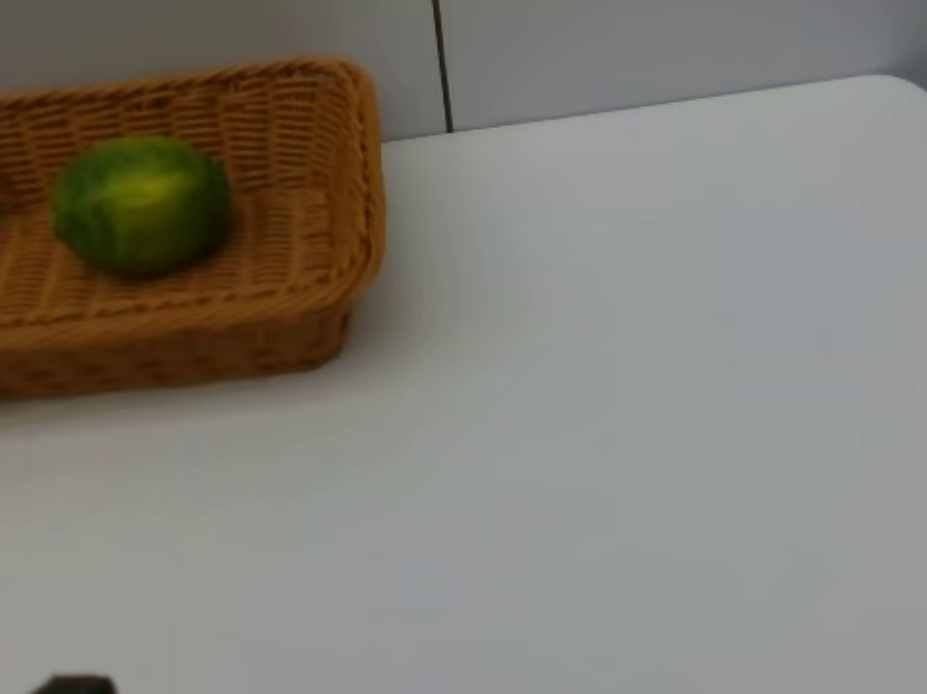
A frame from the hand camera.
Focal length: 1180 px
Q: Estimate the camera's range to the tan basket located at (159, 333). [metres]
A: 0.486 metres
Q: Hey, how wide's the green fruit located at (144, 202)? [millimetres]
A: 82 millimetres
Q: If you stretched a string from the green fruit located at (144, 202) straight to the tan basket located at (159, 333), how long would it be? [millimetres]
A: 93 millimetres
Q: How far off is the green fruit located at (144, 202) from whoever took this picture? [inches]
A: 21.5 inches
